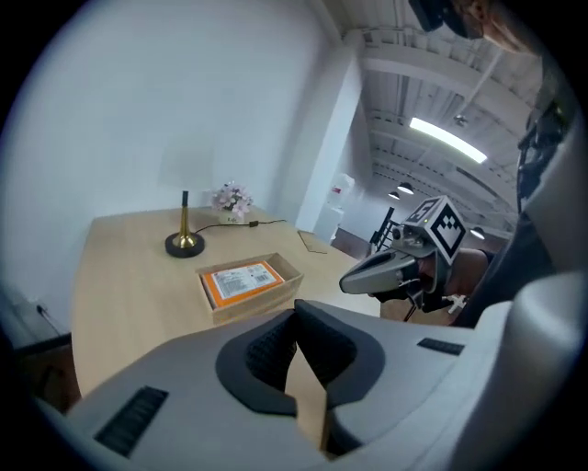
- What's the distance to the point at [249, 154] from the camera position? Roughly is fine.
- 809 millimeters
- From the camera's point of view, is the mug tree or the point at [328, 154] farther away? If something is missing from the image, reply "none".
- none
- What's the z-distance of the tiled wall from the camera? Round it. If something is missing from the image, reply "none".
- none
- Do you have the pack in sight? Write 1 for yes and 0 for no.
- 1
